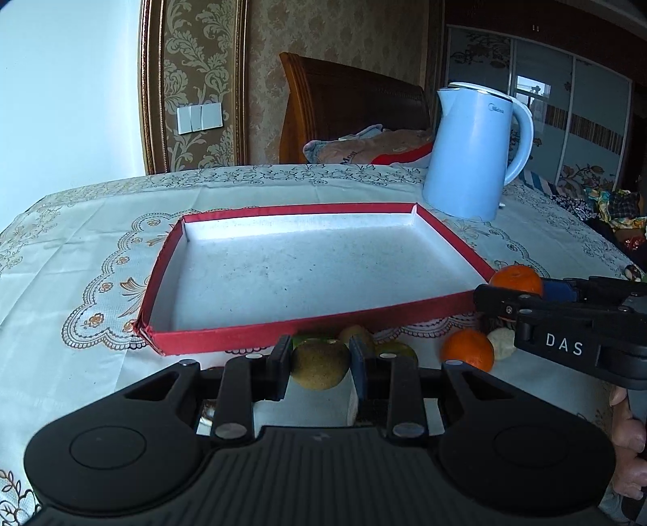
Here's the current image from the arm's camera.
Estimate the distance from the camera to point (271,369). 10.4 cm
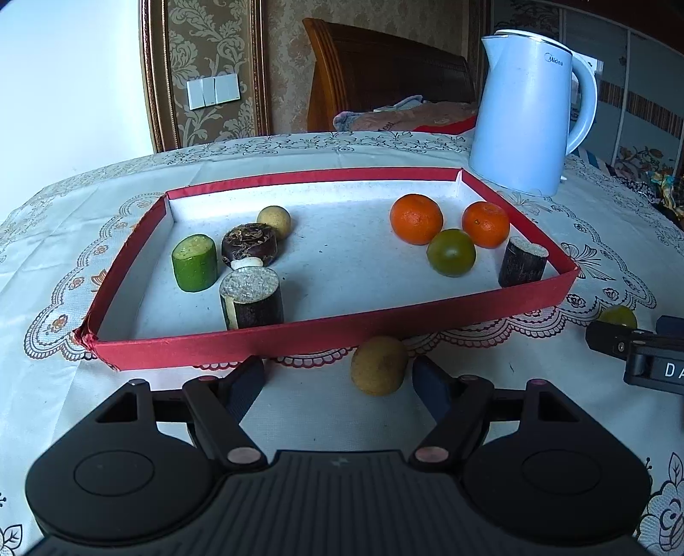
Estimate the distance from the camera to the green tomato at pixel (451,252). 20.6 cm
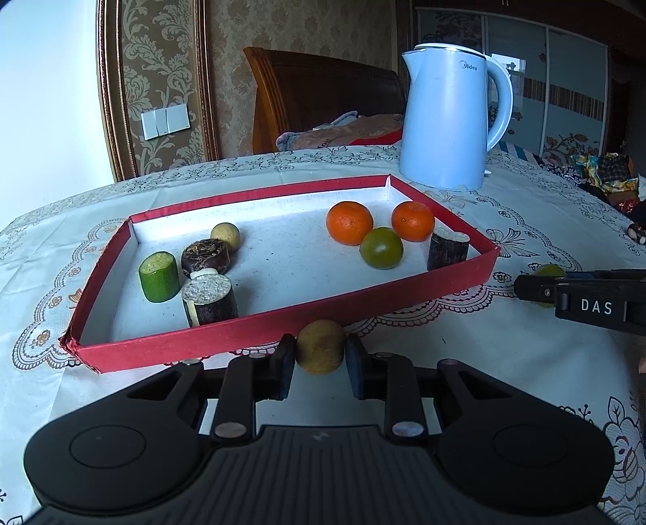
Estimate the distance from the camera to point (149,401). 6.3 cm
